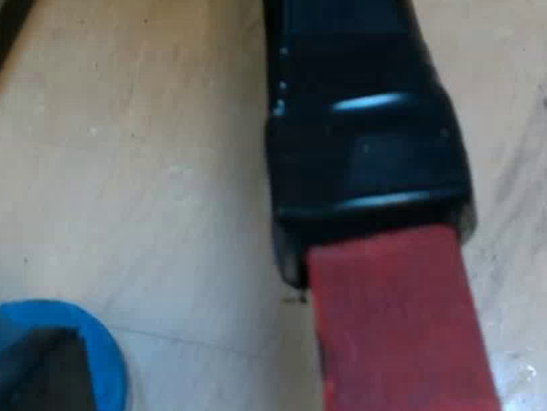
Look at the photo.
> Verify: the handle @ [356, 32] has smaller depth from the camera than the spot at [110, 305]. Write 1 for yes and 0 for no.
1
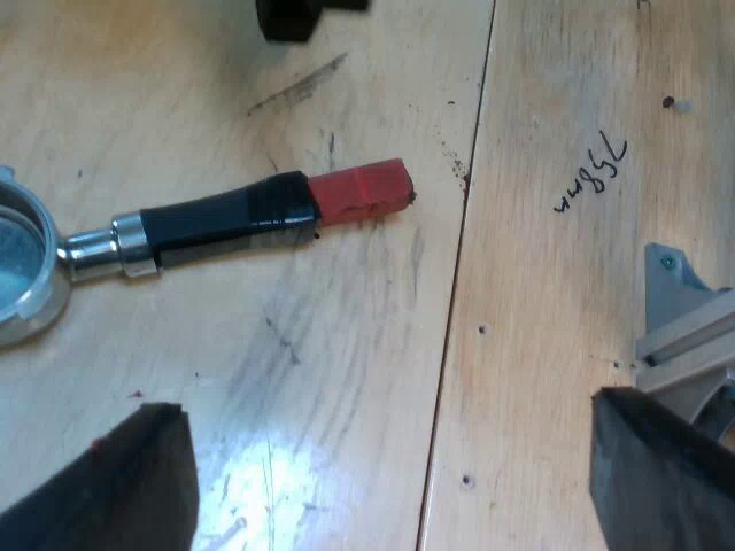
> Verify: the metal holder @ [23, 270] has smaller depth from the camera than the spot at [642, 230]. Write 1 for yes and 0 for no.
1
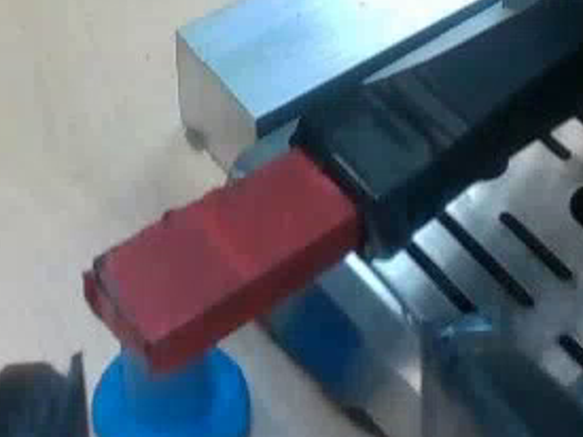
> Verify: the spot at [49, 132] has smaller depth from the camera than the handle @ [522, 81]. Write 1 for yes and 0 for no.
0
